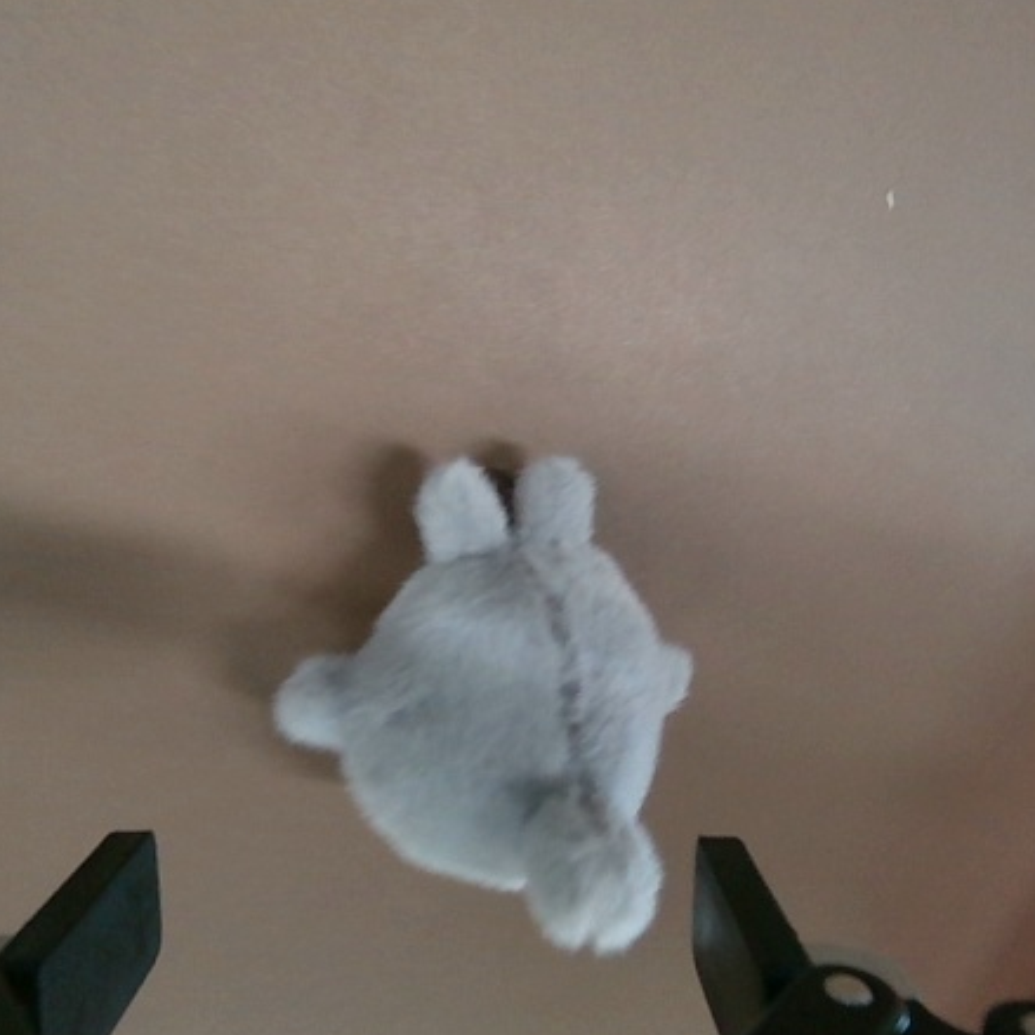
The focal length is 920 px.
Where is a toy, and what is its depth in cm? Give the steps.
Location: (500, 699)
Endpoints: (423, 866), (623, 578)
Size in the image = sqrt((623 - 423)**2 + (866 - 578)**2) = 351 px
Physical size ~ 8.8 cm
Distance from the camera = focal length * physical size / size in the image = 920 * 8.8 / 351 = 23.1 cm
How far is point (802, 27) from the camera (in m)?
0.25
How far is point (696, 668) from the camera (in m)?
0.31
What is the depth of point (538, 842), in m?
0.20
